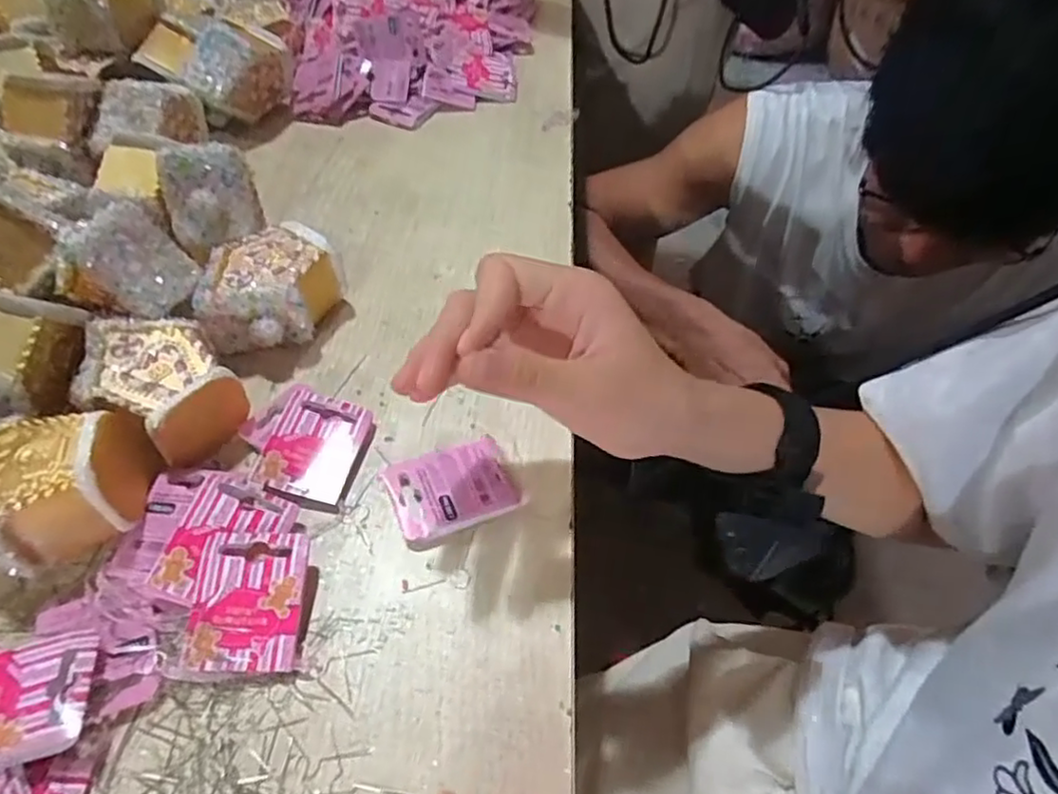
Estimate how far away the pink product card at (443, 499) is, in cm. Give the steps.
Edges: (394, 514), (511, 472)
Actual span ≈ 6.4 cm
Span in pixels = √((511 − 394)² + (514 − 472)²) = 124 px
Focal length ≈ 660 px
Distance = focal length × actual span / span in pixels = 660 × 6.4 / 124 = 34.1 cm
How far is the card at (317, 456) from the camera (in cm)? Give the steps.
Edges: (252, 423), (360, 467)
Actual span ≈ 6.1 cm
Span in pixels = √((360 − 252)² + (467 − 423)²) = 117 px
Distance = focal length × actual span / span in pixels = 660 × 6.1 / 117 = 34.4 cm
